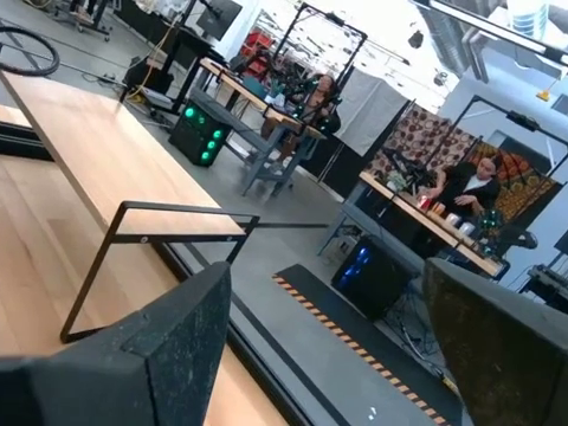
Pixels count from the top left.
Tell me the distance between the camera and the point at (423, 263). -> 2.86 m.
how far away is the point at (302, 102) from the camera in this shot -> 3.78 m.
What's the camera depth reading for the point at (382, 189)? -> 3.01 m.
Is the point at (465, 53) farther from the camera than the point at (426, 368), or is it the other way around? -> The point at (465, 53).
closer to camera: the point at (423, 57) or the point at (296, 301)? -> The point at (296, 301).
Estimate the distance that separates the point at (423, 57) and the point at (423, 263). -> 3.14 m.
